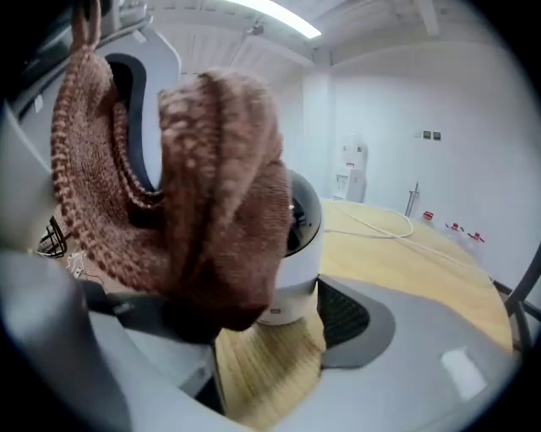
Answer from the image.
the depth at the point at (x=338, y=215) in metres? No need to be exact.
0.3 m.
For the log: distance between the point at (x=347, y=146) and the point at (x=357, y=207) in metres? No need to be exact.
1.5 m.
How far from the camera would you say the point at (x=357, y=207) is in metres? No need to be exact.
0.4 m.
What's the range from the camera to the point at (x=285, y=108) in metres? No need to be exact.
2.4 m.
